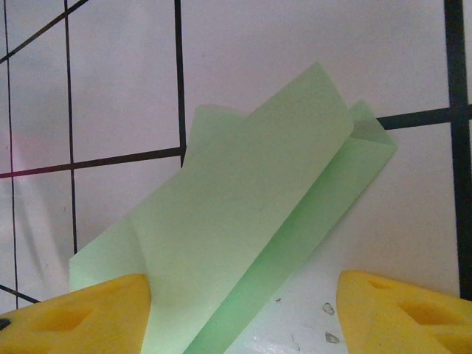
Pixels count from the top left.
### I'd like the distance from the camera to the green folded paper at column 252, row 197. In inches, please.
3.8

